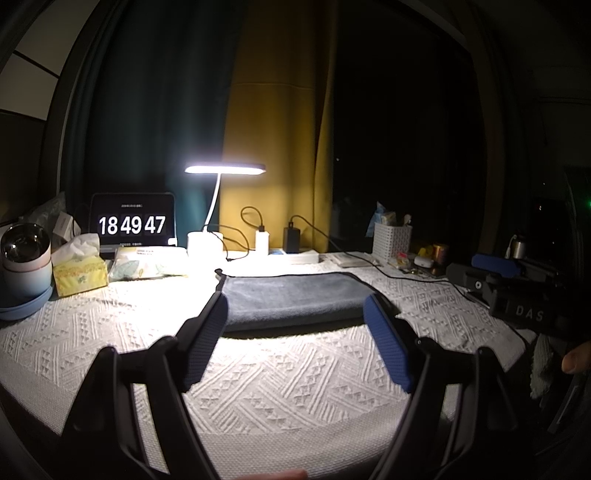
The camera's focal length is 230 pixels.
The range from the camera to the white textured tablecloth at pixel x=288, y=373 is 22.4 centimeters.
Out of the point at x=443, y=337 and the grey towel at pixel x=292, y=295, the one further from the camera is the grey towel at pixel x=292, y=295.
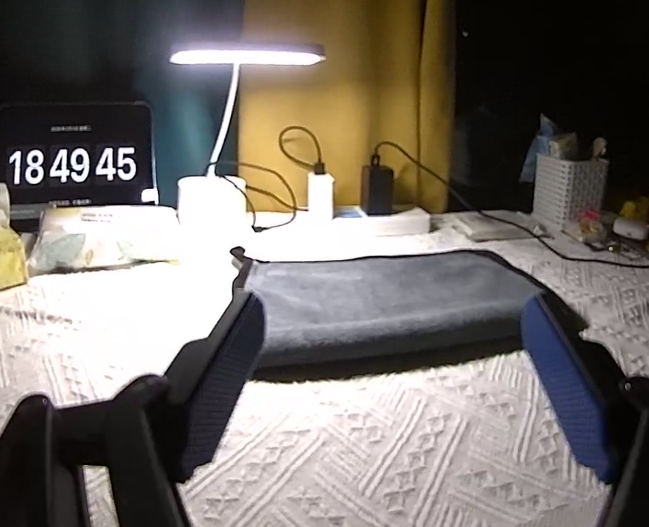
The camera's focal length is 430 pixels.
The range from the camera to the lit desk lamp at pixel x=245, y=58 is 39.0 centimeters.
Out of the grey towel at pixel x=386, y=301 and the point at x=53, y=378, the one further from the camera is the grey towel at pixel x=386, y=301.
